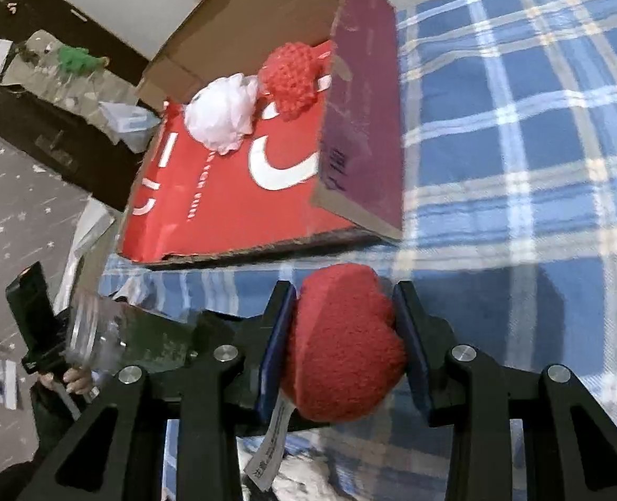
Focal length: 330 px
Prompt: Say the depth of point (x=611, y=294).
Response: 0.094 metres.

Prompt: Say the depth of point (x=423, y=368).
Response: 0.073 metres.

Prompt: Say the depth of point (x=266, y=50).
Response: 0.344 metres.

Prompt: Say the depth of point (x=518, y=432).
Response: 0.103 metres.

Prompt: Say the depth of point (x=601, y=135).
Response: 0.109 metres.

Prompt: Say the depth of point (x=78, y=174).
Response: 1.183 metres.

